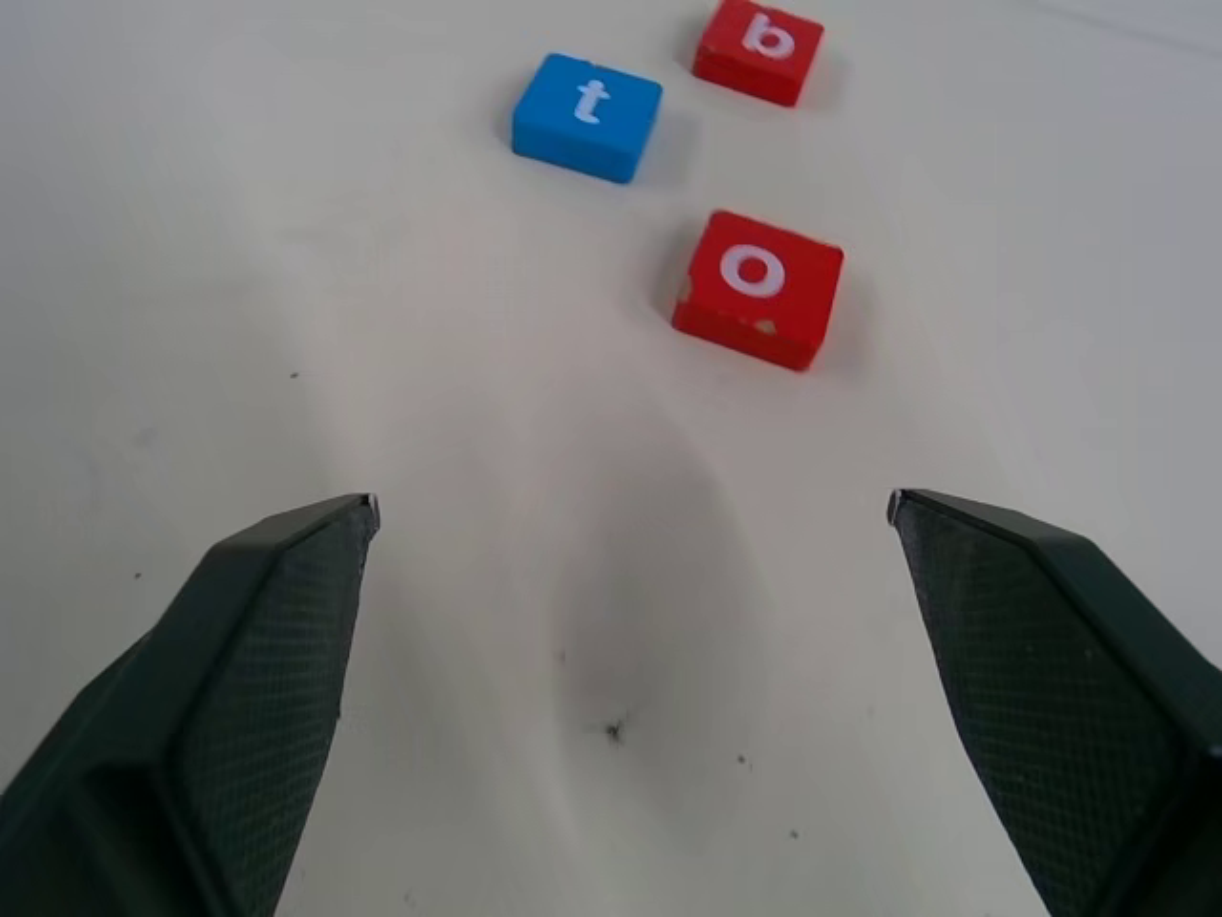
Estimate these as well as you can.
In the real world, how wide is the small blue square block seen at (583, 115) (cm)? Just the number. 3.3
Tell me how far into the scene the small blue square block seen at (583, 115) sits, measured from the camera. (Unit: cm) Just the number. 18.5
